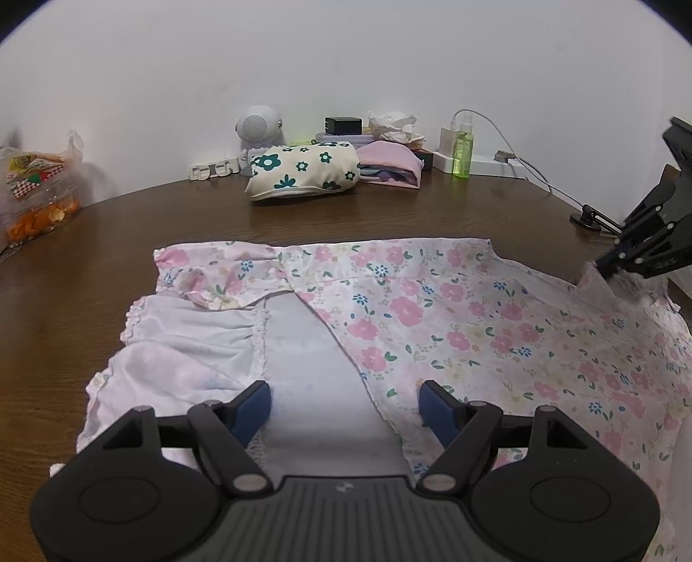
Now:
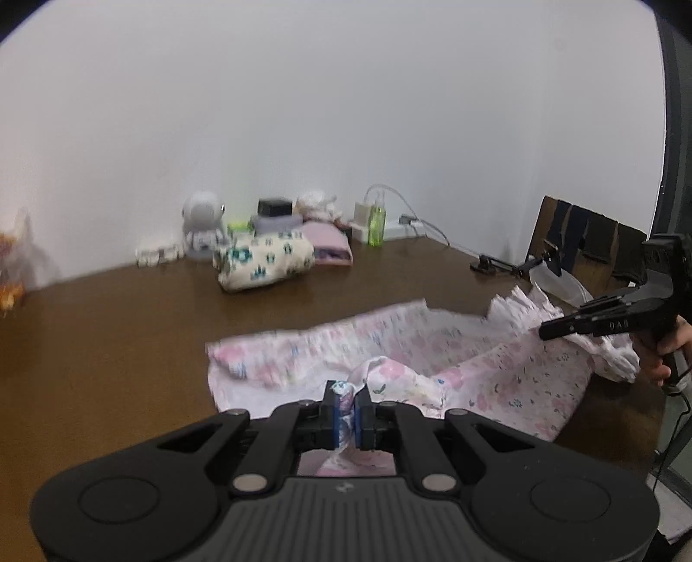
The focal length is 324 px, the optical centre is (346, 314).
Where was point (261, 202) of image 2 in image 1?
[327, 119]
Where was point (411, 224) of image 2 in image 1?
[509, 162]
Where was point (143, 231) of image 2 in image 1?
[199, 148]
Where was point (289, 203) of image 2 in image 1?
[357, 120]
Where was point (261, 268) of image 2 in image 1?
[288, 177]
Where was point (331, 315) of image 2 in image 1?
[352, 237]
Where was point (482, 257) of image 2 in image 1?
[585, 208]
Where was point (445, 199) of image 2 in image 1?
[556, 146]
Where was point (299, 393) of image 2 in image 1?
[229, 322]
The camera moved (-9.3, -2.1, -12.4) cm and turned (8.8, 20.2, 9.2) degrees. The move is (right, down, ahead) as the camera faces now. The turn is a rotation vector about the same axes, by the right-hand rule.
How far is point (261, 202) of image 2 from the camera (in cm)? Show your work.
Same point in image 1: (327, 119)
Lens distortion: too large to triangulate
Depth by eye ≈ 65.5 cm
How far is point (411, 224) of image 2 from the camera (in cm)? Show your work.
Same point in image 1: (509, 162)
Lens distortion: too large to triangulate
Depth by eye ≈ 80.2 cm
